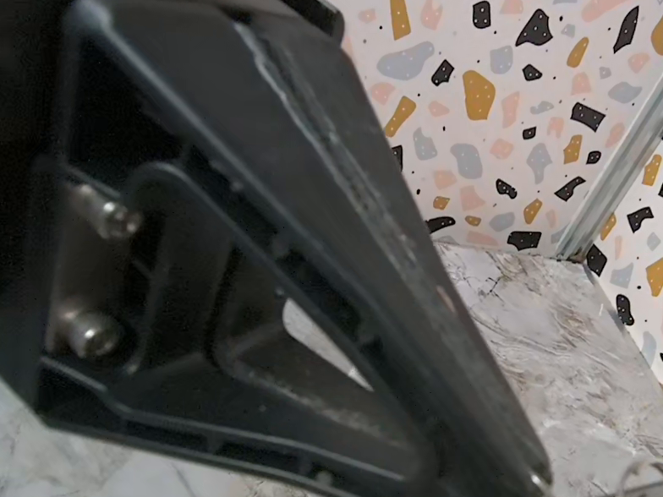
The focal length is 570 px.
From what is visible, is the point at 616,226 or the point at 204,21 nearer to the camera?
the point at 204,21

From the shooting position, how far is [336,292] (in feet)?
0.26

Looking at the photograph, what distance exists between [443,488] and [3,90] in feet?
0.23

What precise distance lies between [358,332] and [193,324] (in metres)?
0.04

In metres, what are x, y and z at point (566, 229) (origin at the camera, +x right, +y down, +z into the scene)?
(0.360, -0.029, 0.828)

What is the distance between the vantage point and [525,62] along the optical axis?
2.219ft

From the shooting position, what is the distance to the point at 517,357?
23.86 inches

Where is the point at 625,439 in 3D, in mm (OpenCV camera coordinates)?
(318, 194, 552)

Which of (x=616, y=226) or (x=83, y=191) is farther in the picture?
(x=616, y=226)

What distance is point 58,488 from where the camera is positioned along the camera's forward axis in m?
0.40

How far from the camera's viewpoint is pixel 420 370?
0.07m

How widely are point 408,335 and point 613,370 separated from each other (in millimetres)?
666

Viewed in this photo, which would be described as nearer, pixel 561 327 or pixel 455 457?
pixel 455 457

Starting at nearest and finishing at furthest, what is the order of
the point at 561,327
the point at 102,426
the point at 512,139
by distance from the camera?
the point at 102,426 < the point at 561,327 < the point at 512,139

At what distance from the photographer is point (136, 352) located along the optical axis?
0.322 ft

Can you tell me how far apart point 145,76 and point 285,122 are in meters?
0.02

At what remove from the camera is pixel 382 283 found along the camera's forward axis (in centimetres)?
7.6

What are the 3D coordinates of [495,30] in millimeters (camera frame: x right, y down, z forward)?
(190, -230, 651)

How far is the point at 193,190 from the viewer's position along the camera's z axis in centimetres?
7.7

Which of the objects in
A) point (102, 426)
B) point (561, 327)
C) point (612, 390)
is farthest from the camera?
point (561, 327)

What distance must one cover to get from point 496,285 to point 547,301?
7.4 centimetres

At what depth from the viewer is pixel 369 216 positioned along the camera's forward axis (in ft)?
0.27

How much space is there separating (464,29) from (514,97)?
4.24 inches
